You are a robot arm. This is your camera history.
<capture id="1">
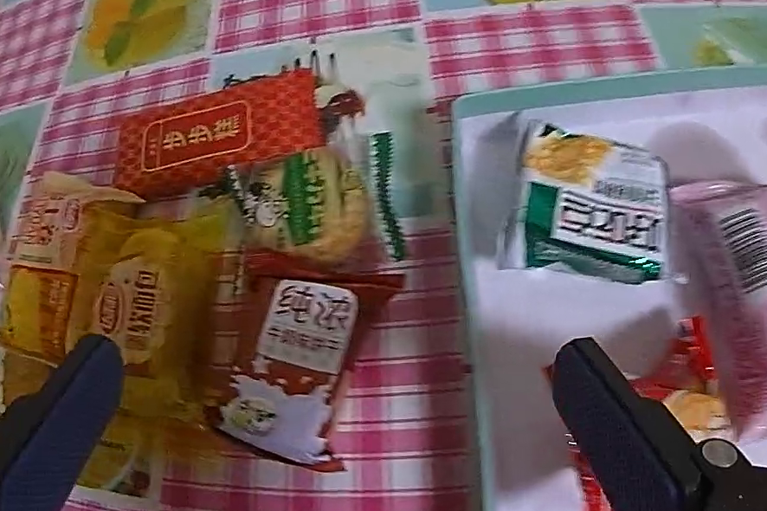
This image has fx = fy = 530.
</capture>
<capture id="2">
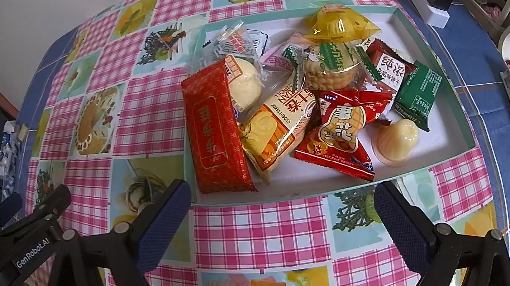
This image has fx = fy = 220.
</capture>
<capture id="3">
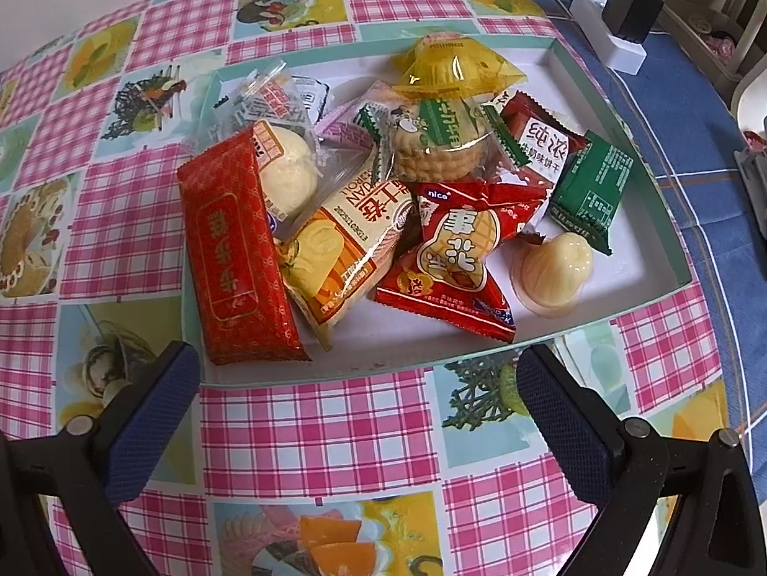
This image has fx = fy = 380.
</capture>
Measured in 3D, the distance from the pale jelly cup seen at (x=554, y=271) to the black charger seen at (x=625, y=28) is eleven inches.
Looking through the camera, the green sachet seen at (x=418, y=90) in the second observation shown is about eight inches away.
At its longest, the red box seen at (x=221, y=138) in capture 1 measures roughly four inches.
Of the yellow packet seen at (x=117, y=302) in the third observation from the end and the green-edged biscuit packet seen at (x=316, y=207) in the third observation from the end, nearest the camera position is the yellow packet.
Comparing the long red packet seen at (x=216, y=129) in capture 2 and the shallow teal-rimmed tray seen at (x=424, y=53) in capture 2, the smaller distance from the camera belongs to the long red packet.
